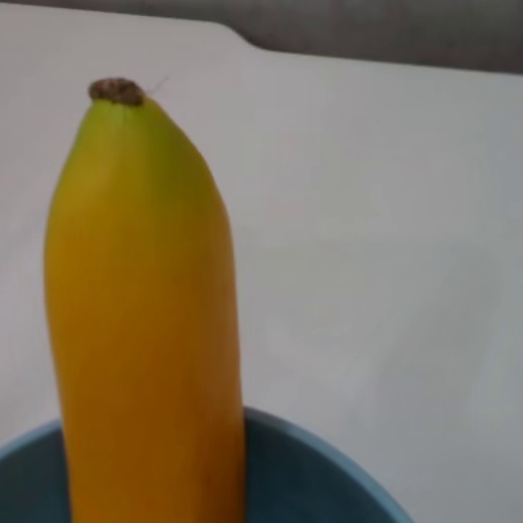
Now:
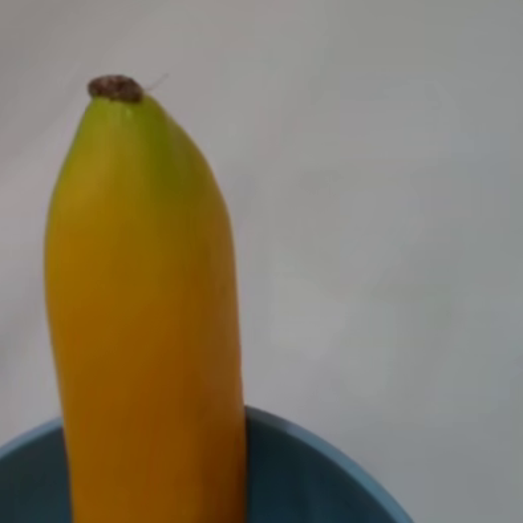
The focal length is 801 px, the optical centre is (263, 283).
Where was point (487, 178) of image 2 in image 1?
[428, 329]
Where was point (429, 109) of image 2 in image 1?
[377, 258]
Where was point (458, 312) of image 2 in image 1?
[398, 462]
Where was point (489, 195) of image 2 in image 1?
[429, 346]
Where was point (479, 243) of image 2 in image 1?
[419, 394]
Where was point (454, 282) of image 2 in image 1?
[395, 431]
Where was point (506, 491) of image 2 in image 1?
out of view
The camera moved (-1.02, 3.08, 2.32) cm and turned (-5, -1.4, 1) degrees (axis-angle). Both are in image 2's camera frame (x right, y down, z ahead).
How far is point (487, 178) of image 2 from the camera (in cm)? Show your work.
Same point in image 1: (428, 329)
Lens distortion: small
Corrected for the turn = (428, 329) rotated by (5, 1.4, -1) degrees = (449, 256)
Shift in y = 256 - 178 = 78 px
Pixels from centre = 256 - 283 = -27 px
Depth = (focal length * move down - pixels from centre * move ahead) / shift = (801 * 3.08 - (-27) * 2.32) / 78 = (2467.08 - (-62.64)) / 78 = 2529.72 / 78 = 32.4 cm
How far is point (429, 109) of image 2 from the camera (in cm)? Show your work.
Same point in image 1: (377, 258)
Lens distortion: small
Corrected for the turn = (377, 258) rotated by (5, 1.4, -1) degrees = (397, 185)
Shift in y = 185 - 109 = 76 px
Pixels from centre = 185 - 283 = -98 px
Depth = (focal length * move down - pixels from centre * move ahead) / shift = (801 * 3.08 - (-98) * 2.32) / 76 = (2467.08 - (-227.36)) / 76 = 2694.44 / 76 = 35.5 cm
